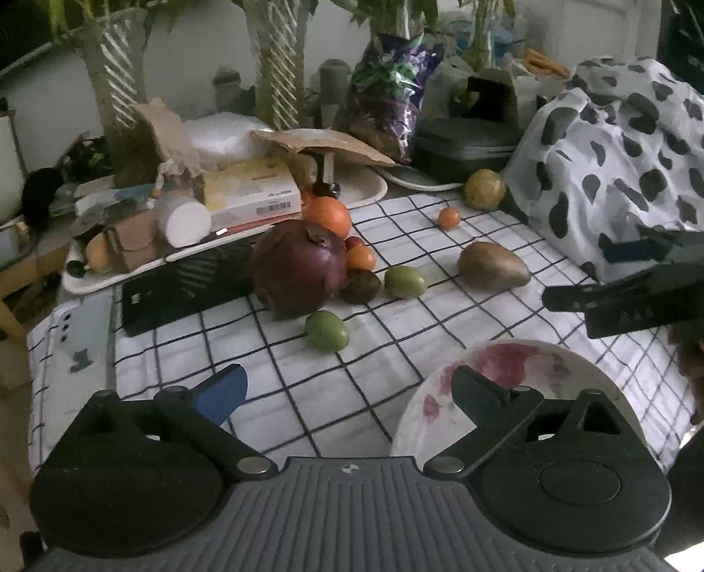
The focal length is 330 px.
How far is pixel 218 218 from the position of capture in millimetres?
336

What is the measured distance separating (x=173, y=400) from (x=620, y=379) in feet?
1.12

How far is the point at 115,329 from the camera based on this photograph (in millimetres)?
250

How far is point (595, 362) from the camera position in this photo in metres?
0.24

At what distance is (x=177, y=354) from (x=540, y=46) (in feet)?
4.78

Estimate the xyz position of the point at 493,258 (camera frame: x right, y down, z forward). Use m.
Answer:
(0.135, -0.032, 0.285)

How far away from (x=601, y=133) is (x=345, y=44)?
774 mm

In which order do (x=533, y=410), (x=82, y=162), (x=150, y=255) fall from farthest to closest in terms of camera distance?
(x=82, y=162), (x=150, y=255), (x=533, y=410)

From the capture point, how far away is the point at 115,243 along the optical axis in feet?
0.86

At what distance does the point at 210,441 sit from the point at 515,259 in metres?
0.30

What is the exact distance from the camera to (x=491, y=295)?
0.30 meters

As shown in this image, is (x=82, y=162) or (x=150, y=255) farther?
(x=82, y=162)

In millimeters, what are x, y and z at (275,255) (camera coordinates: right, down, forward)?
(-53, -27, 231)

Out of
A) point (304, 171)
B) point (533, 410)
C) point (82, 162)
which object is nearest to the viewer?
point (533, 410)

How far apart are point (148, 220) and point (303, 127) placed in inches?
10.65

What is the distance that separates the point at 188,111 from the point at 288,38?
1.735 feet

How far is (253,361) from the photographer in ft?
0.79

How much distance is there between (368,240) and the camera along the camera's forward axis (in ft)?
1.15

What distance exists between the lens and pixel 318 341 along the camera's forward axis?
240mm

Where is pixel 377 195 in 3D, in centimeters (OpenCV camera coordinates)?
(3.5, -12.1, 39.3)

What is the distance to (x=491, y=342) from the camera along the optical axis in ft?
0.72

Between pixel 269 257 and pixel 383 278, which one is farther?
pixel 383 278

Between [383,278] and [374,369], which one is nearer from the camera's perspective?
[374,369]
